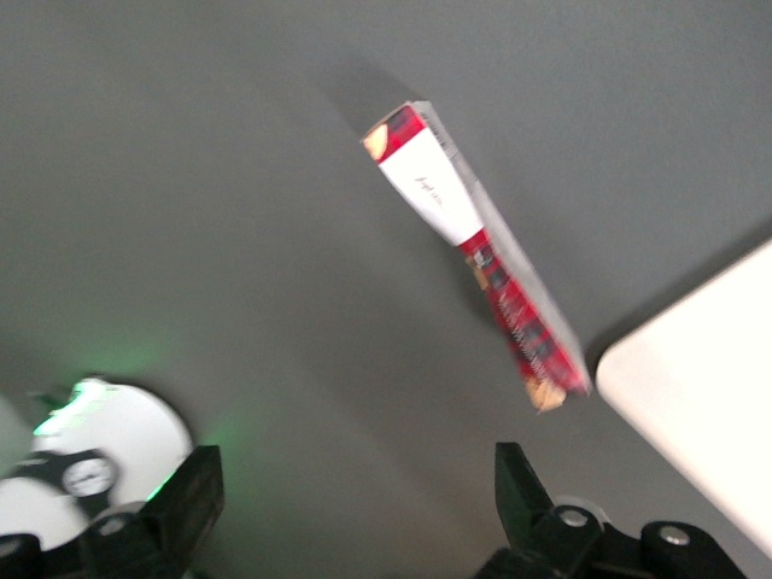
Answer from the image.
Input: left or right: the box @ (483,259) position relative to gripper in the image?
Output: Right.
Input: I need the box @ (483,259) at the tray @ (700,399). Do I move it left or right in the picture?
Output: Right.
